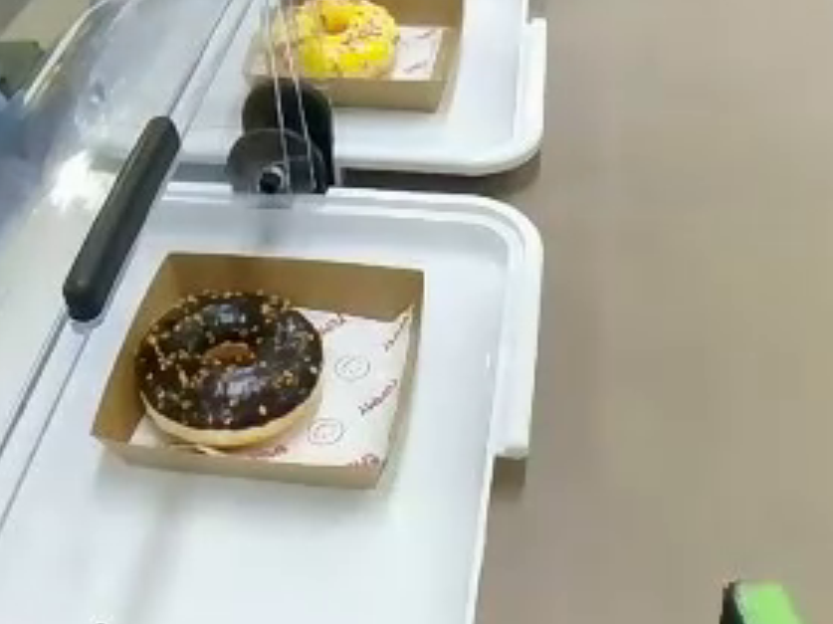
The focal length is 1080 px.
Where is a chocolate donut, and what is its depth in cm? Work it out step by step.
Pixel: (231, 356)
Edge pixels: (138, 370), (320, 370)
Size in pixels = 320 − 138 = 182 px
True size ≈ 9.3 cm
Depth = focal length × true size / size in pixels = 1080 × 9.3 / 182 = 55.2 cm
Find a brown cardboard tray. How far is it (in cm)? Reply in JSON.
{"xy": [371, 291], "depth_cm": 58.3}
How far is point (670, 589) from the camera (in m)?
0.484
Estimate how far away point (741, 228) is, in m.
0.670
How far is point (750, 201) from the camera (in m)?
0.690
